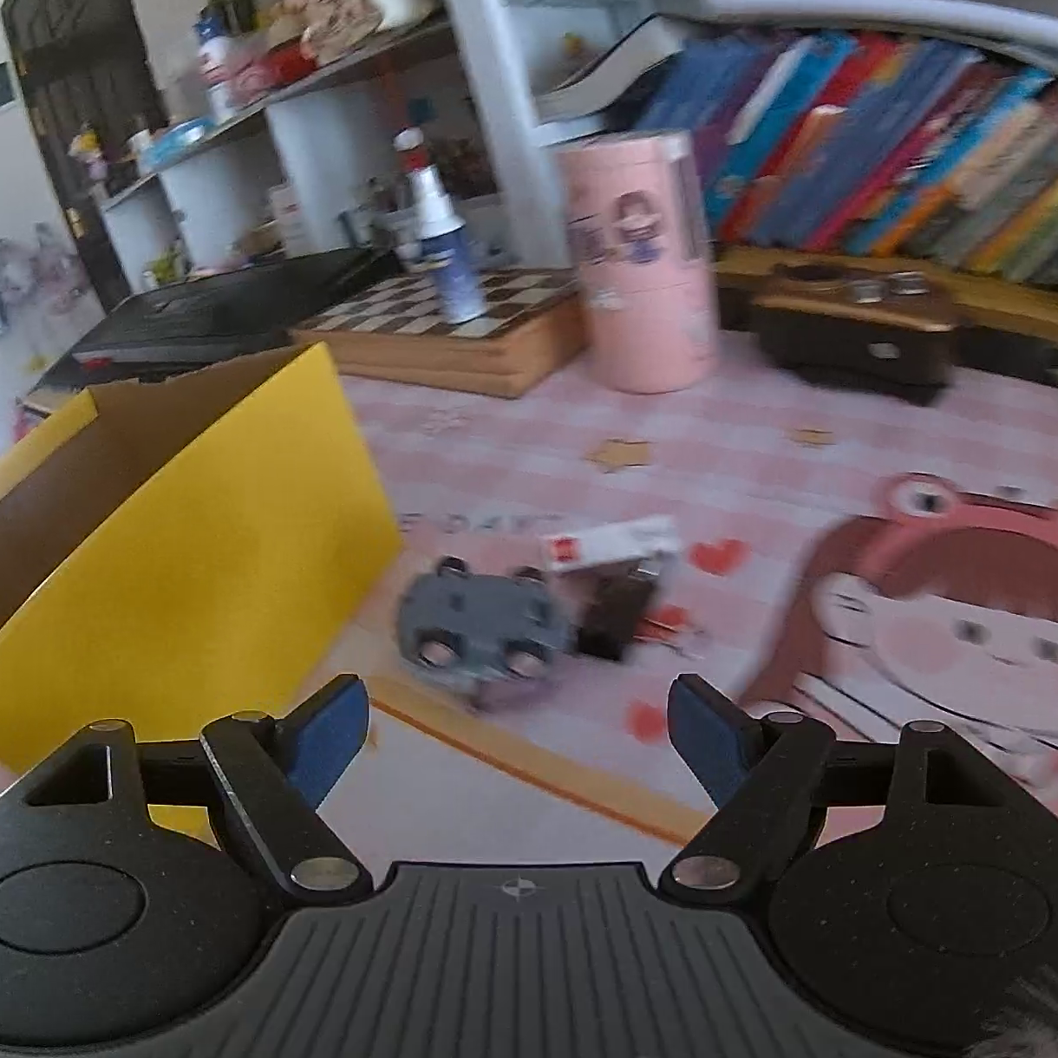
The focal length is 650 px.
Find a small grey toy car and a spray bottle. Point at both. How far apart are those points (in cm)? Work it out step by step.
Small grey toy car: pixel (477, 634), depth: about 21.7 cm
Spray bottle: pixel (443, 242), depth: about 42.3 cm
Gap in the image plane: about 24.0 cm
Depth gap = 42.3 - 21.7 = 20.6 cm
Distance = sqrt(gap in the image plane^2 + depth gap^2) = sqrt(24.0^2 + 20.6^2) = 31.6 cm
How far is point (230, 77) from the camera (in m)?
0.718
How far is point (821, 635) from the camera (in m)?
0.230
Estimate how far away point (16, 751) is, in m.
0.149
